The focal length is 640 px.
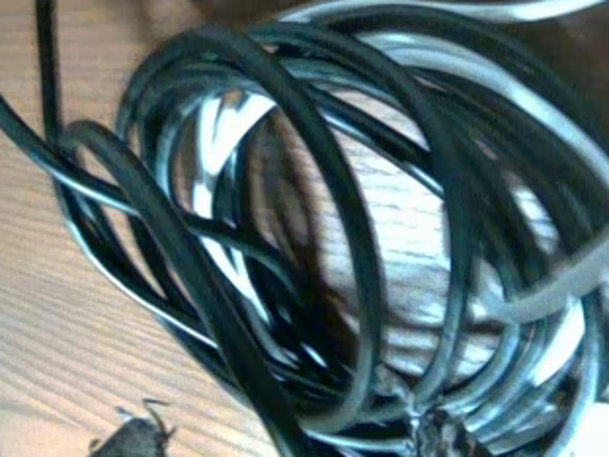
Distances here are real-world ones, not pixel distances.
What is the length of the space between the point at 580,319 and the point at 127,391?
163 mm

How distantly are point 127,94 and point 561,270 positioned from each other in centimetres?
9.8

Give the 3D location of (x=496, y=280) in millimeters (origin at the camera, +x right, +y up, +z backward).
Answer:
(36, -10, -122)

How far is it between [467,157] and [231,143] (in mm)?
54

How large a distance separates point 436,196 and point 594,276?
3.4 centimetres

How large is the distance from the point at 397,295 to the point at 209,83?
6.3cm

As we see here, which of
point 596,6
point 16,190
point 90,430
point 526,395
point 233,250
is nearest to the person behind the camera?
point 596,6

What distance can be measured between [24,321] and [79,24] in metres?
0.131

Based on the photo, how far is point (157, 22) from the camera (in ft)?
0.506

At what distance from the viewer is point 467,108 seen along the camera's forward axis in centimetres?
11.5

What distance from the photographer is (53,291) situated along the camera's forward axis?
8.92 inches

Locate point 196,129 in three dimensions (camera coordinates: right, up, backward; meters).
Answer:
(-0.027, 0.024, -0.157)

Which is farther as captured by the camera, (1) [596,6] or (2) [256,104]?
(2) [256,104]

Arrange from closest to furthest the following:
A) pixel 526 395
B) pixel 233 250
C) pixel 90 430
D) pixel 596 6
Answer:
pixel 596 6 < pixel 526 395 < pixel 233 250 < pixel 90 430

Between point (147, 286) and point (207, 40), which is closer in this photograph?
point (207, 40)

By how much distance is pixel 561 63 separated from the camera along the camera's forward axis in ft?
0.366

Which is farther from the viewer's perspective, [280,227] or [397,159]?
[280,227]

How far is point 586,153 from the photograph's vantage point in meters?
0.110

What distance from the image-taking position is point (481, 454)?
0.081 meters

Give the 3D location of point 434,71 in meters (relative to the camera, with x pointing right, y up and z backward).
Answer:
(0.023, 0.028, -0.117)

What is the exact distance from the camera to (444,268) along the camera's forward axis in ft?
0.453

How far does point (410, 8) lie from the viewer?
0.116 m

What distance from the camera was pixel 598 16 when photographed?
10.6 cm
